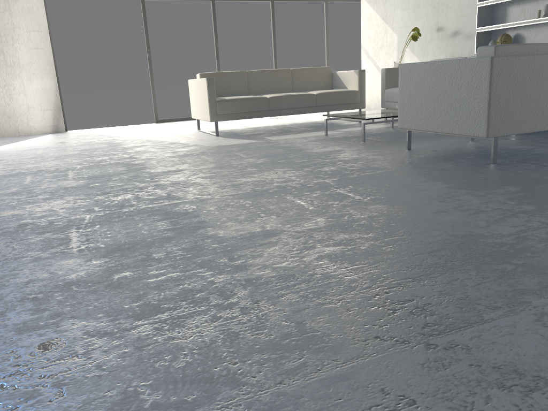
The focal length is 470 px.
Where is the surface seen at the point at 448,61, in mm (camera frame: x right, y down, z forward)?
(1037, -852, 2815)

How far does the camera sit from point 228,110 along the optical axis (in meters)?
4.89

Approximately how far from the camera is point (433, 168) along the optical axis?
270 cm

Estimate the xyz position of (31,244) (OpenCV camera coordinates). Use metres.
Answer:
(-0.90, 0.14, 1.75)

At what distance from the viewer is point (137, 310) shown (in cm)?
119

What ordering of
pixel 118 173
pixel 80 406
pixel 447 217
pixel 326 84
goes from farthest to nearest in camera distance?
1. pixel 326 84
2. pixel 118 173
3. pixel 447 217
4. pixel 80 406

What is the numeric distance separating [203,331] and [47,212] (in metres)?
1.48

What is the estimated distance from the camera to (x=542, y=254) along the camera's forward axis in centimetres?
139

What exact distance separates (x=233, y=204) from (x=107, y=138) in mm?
3697

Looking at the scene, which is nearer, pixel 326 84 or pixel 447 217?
pixel 447 217

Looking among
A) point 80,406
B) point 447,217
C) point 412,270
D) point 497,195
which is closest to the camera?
point 80,406

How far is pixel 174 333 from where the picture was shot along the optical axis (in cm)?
107

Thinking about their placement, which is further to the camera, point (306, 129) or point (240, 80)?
point (240, 80)

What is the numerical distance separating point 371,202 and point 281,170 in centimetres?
94

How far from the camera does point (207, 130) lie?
5.56 m

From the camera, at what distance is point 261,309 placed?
45.5 inches

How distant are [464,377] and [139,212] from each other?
160 cm

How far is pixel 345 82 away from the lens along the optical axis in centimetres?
570

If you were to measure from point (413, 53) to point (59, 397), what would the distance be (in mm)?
6042

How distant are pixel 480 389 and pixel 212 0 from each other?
23.6 ft

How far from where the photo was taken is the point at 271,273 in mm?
1368

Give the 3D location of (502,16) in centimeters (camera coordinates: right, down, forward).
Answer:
(241, -199, 500)

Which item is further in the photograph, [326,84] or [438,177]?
[326,84]
